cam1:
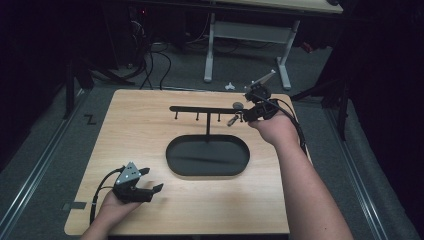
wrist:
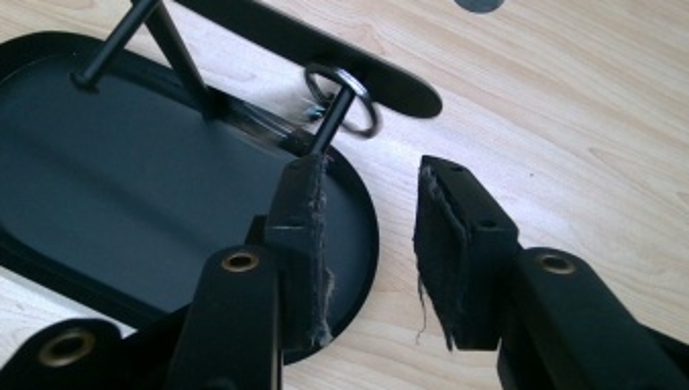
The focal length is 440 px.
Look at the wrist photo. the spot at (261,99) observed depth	321 mm
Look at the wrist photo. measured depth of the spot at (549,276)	71 mm
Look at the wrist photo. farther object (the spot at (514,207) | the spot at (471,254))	the spot at (514,207)
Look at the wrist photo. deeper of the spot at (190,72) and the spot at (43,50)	the spot at (43,50)
